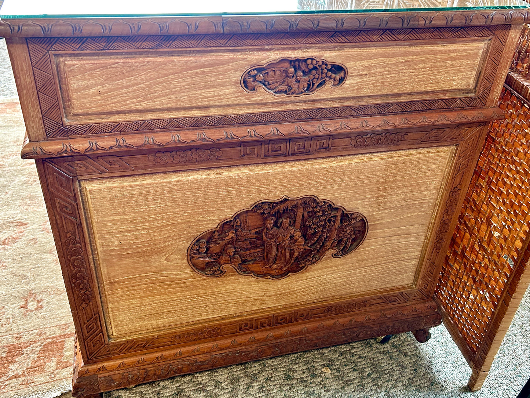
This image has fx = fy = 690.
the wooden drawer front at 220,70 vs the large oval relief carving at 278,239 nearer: the wooden drawer front
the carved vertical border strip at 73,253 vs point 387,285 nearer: the carved vertical border strip at 73,253
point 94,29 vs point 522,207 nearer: point 94,29
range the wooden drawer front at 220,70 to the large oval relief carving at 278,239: 34 cm
